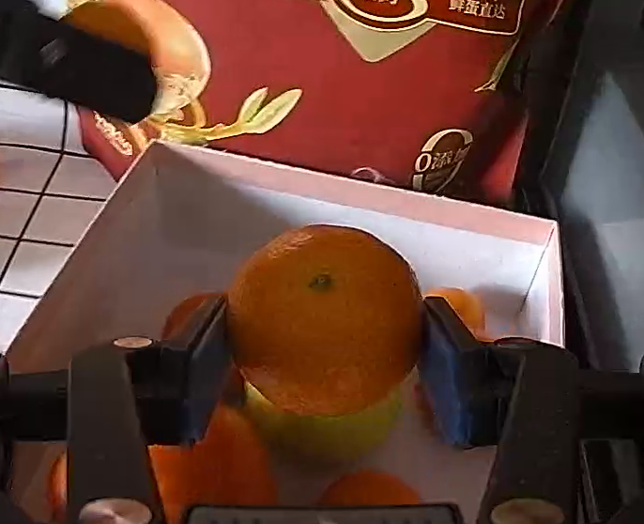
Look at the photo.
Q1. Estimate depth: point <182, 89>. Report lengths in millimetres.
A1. The camera is 318 millimetres from point <182, 89>.

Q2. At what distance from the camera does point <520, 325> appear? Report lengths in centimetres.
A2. 33 centimetres, roughly.

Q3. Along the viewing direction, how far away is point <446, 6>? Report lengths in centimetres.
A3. It's roughly 26 centimetres from the lens.

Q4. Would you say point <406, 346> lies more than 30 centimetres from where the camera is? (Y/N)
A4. N.

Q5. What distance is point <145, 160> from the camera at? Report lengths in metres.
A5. That's 0.32 metres.

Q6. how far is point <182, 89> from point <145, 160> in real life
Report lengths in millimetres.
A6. They're about 38 millimetres apart.

